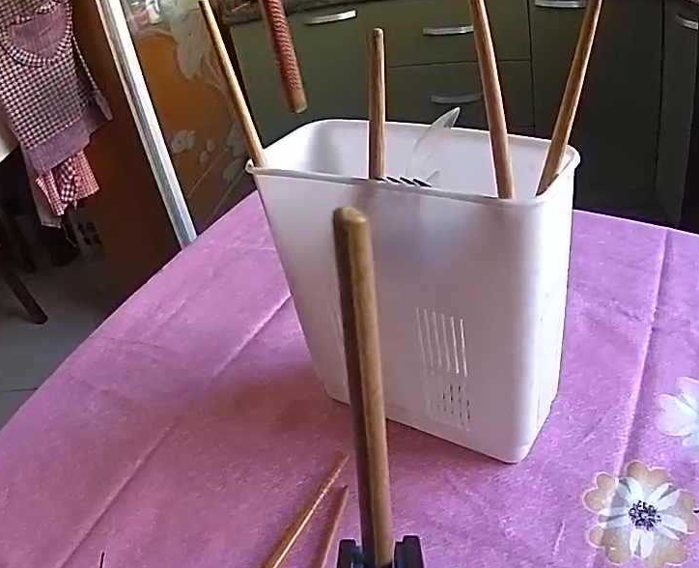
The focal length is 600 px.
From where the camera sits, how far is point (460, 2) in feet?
5.138

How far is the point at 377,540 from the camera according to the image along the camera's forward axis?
0.339ft

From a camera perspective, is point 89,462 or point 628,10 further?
point 628,10

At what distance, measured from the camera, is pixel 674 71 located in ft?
4.727

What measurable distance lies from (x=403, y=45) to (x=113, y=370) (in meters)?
1.501

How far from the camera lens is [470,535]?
26.8 cm

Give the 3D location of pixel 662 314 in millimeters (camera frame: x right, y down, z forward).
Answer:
(217, 12, 375)

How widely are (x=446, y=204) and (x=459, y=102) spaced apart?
5.404 feet

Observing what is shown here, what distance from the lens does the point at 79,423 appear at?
1.283 feet

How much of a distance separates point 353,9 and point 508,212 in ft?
5.333

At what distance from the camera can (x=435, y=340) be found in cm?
27.2

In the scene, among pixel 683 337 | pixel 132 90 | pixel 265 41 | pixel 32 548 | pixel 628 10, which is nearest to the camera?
pixel 32 548

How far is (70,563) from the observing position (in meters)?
0.292

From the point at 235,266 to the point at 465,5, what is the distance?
138.2cm

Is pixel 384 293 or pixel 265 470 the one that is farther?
pixel 265 470

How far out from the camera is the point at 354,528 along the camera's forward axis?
0.283 metres

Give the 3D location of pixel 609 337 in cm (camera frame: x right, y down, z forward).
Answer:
(17.1, 3.0, 36.6)

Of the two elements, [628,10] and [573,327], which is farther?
[628,10]

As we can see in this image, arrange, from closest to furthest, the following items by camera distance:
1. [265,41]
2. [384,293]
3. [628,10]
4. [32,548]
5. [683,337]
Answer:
[384,293], [32,548], [683,337], [628,10], [265,41]

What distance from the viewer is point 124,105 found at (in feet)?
4.218

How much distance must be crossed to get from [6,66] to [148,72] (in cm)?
34.8

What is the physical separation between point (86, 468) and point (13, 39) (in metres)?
1.191

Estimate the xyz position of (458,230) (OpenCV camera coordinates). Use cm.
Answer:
(4.1, -2.1, 22.6)
